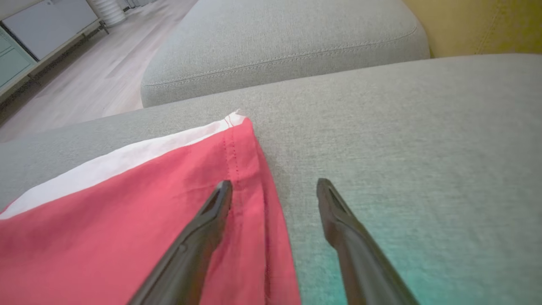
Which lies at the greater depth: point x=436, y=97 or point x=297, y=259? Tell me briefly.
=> The more distant is point x=436, y=97.
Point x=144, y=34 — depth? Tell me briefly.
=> Its depth is about 1891 millimetres.
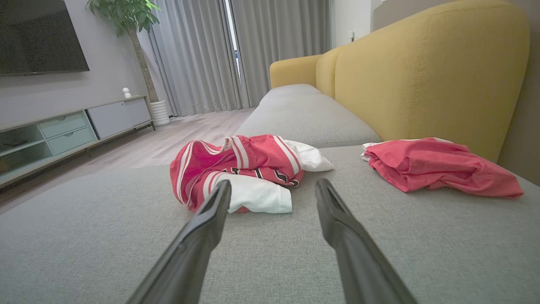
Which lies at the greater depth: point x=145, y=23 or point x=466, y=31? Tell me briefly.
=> The more distant is point x=145, y=23.
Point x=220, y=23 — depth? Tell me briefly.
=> Its depth is about 3344 millimetres.
